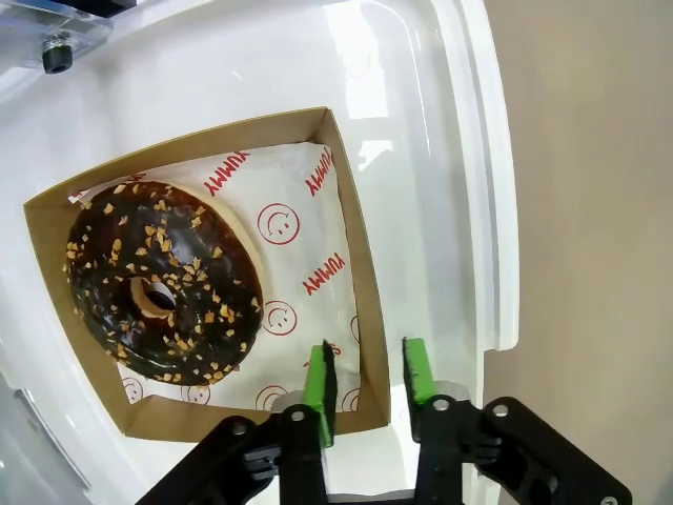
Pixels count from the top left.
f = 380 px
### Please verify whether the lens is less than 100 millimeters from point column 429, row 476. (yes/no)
Yes

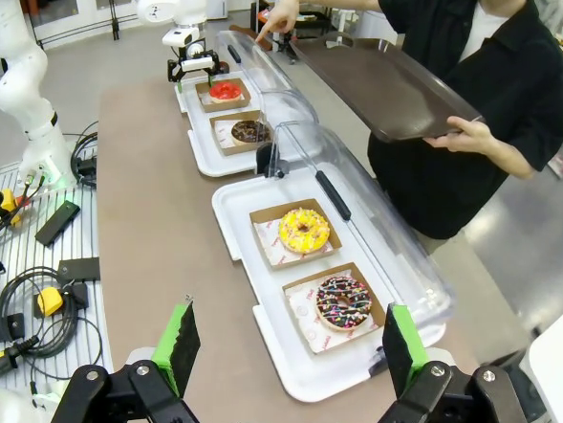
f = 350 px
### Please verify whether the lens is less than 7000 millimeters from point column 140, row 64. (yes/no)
Yes

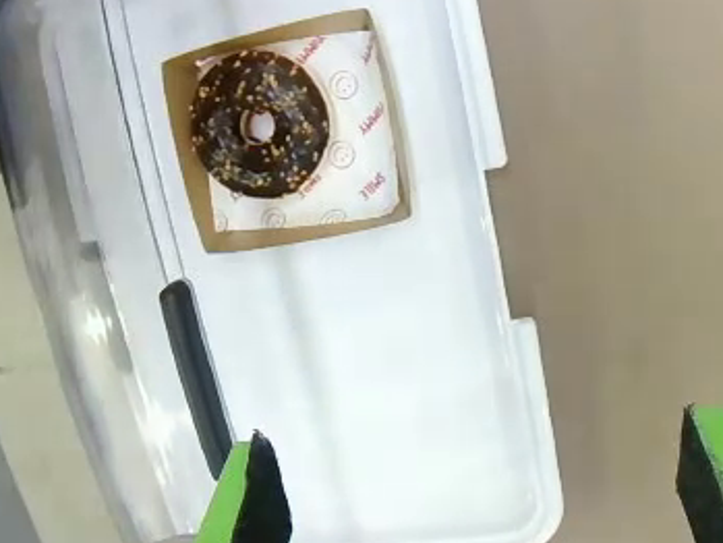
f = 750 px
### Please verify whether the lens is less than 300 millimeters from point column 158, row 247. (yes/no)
No

